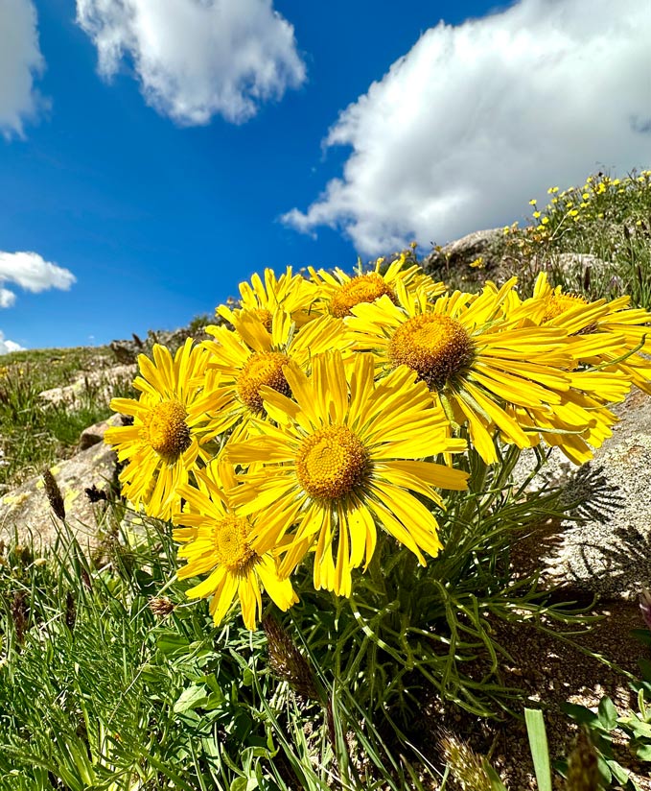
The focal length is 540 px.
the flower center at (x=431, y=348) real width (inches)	1
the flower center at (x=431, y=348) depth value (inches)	7
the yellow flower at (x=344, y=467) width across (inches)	3
